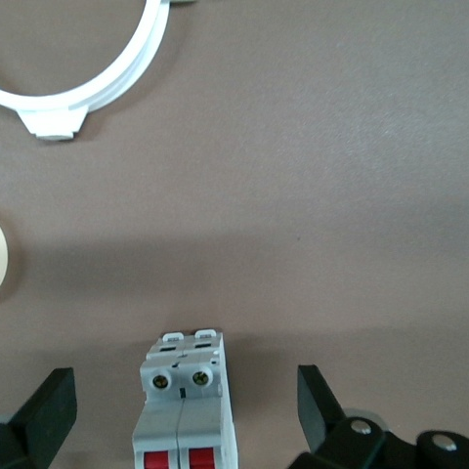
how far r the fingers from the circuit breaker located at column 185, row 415 Approximately 1.7cm.
